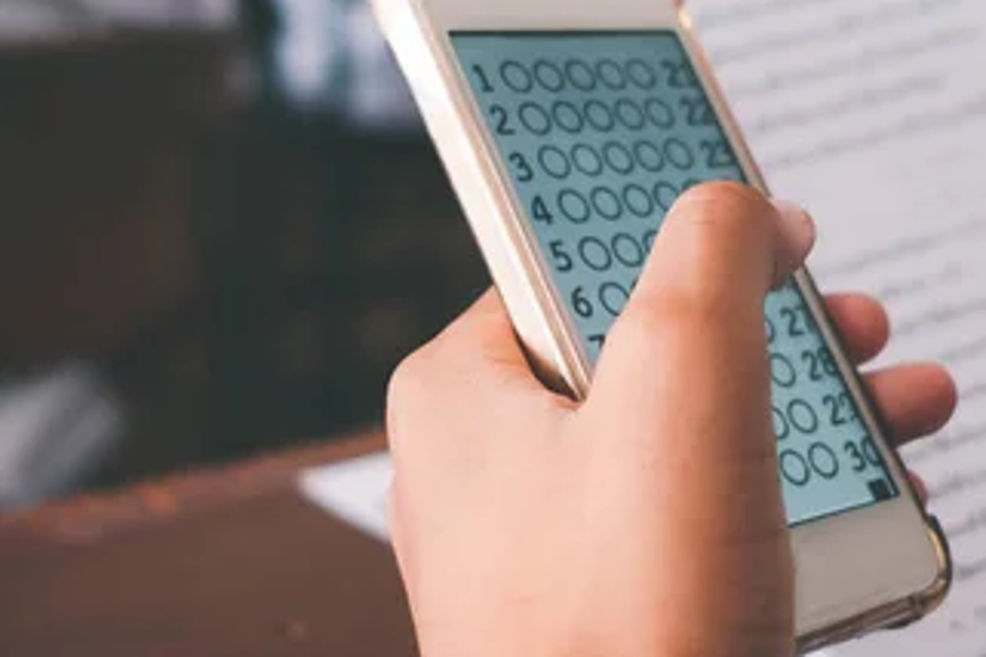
Does the spot at <511, 167> lie farther from the camera than the spot at <775, 50>?
Answer: No.
Is the phone screen further back in the scene than the spot at <440, 431>?
Answer: Yes.
Camera-to-smartphone at <597, 194> range? Roughly is fine. Tell me briefly.
Answer: 12 inches.
Need depth of the spot at <514, 290> from the camera. Roughly is fine. Answer in a sentence.
Answer: The camera is 11 inches from the spot at <514, 290>.
Tell me how far it is between the smartphone at <597, 194> and the spot at <514, 290>. Roughly is fine. Tell me briefly.
Answer: Estimated: 1 inch.
What distance is there between the spot at <440, 431> and the spot at <511, 167>? Roughly is fine. Tell me briefly.
Answer: About 2 inches.
